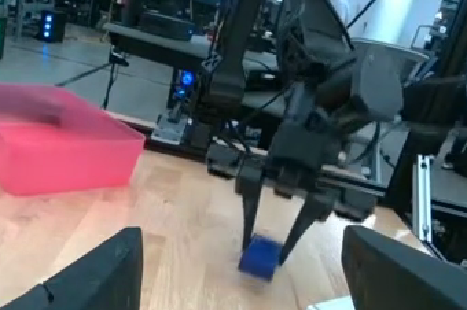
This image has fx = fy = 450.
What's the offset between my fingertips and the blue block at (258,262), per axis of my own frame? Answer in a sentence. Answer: The move is 1.9 in right, 7.4 in down and 11.3 in forward.
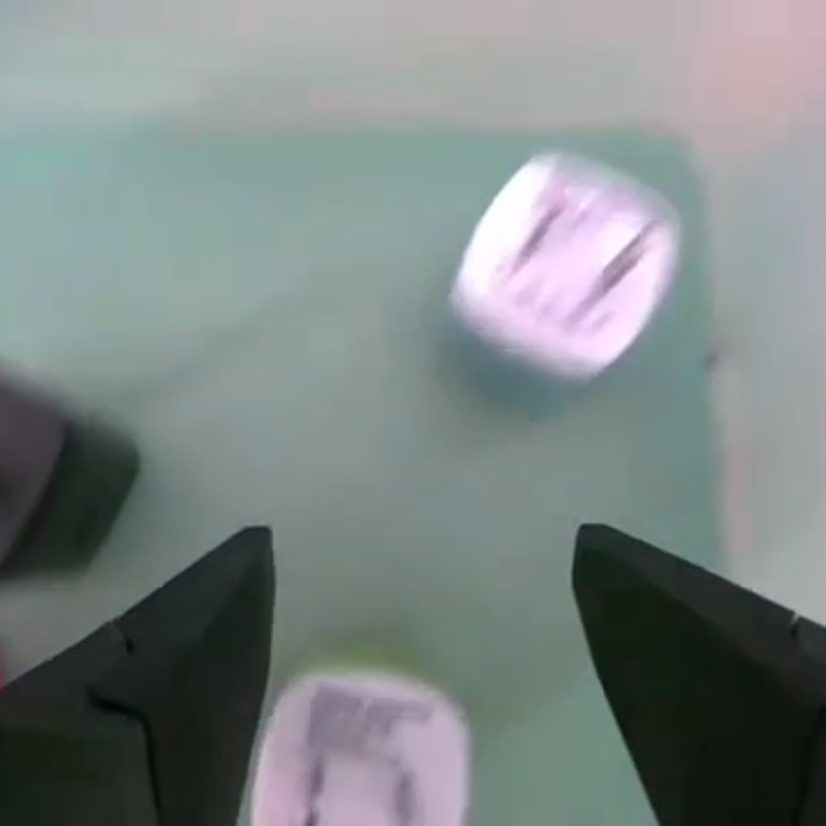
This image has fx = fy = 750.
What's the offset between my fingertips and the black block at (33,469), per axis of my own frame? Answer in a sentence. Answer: The move is 2.2 in left, 0.5 in up and 0.1 in forward.
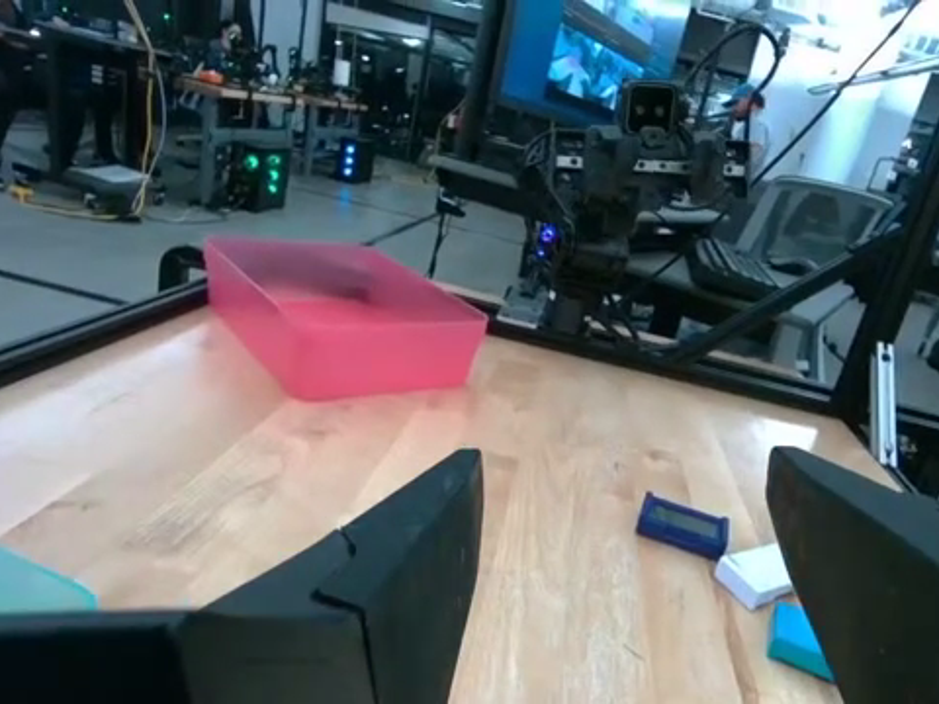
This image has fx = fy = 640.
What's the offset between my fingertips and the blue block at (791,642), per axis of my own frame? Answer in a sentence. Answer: The move is 4.5 in right, 8.4 in down and 7.1 in forward.
